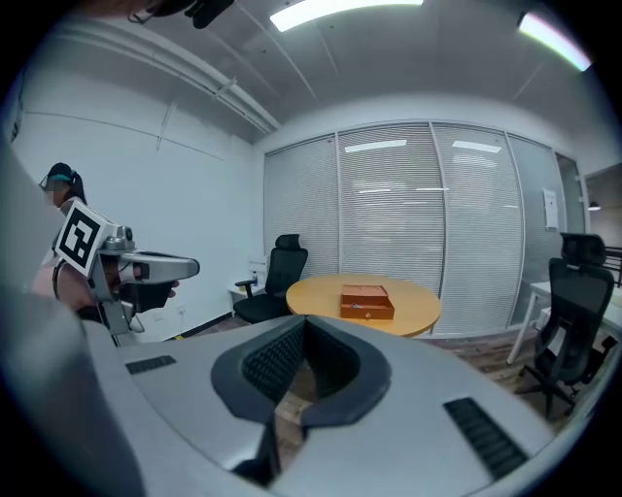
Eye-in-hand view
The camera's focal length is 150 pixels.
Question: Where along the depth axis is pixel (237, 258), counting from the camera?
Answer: 75.2 in

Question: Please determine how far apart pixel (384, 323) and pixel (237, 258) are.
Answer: 75.3 in

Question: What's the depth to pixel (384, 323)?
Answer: 21.5 in

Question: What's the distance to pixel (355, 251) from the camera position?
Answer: 60.6 in

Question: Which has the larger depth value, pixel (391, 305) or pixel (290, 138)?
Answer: pixel (290, 138)

